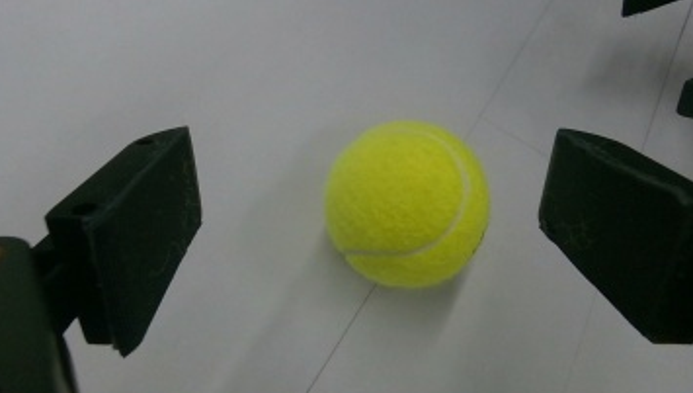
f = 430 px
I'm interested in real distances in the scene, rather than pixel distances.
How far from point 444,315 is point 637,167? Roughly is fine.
~129 millimetres.
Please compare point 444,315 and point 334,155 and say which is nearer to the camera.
Point 444,315.
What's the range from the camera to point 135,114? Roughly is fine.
~213 millimetres.
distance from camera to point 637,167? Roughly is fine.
~76 millimetres.
